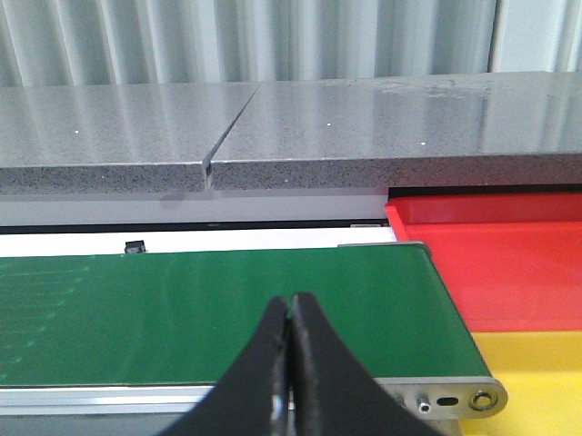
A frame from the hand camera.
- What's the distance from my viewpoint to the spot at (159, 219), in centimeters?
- ~58.4 centimeters
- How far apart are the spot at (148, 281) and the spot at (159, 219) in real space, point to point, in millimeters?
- ~243 millimeters
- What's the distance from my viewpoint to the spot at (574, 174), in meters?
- ~0.518 meters
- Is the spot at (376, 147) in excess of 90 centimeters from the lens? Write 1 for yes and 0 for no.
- 0
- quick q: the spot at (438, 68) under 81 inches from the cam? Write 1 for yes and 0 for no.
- 1
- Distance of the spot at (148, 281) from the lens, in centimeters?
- ~35.2 centimeters
